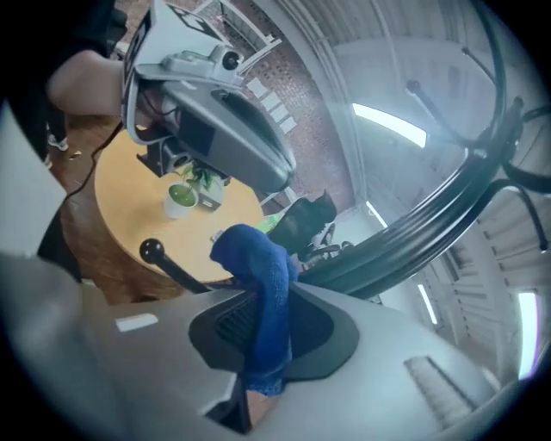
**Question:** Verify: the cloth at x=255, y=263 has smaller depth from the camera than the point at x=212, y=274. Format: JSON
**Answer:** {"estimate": true}

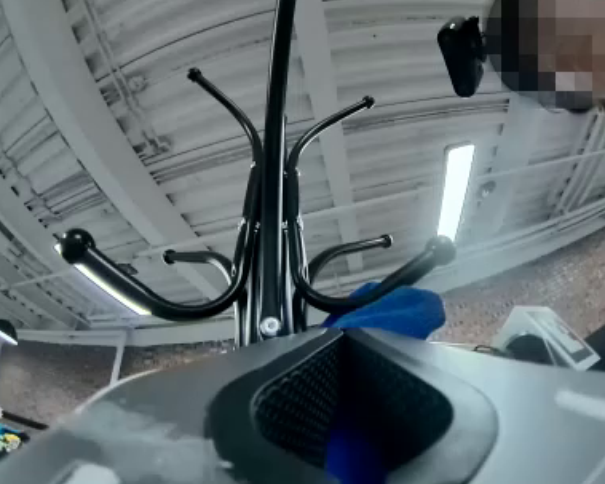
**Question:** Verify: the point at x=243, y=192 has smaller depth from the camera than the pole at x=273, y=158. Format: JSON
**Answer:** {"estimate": false}

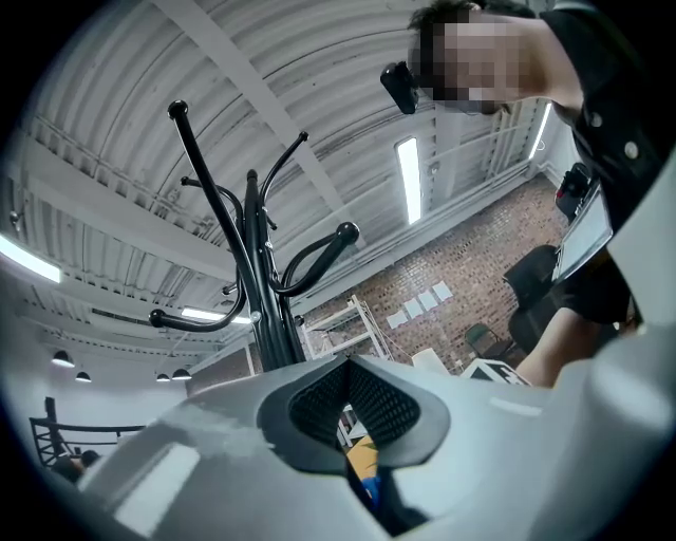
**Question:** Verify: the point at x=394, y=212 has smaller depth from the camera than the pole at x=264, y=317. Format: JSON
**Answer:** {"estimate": false}

